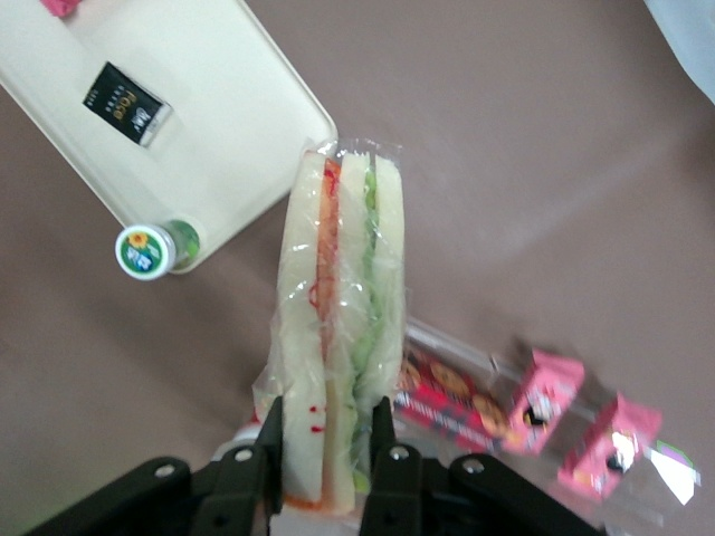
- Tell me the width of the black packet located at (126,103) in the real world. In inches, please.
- roughly 1.9 in
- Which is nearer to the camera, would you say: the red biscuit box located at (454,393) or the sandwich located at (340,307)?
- the sandwich
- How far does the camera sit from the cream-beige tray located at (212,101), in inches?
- roughly 18.6 in
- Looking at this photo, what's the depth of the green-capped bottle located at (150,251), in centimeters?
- roughly 42.4 cm
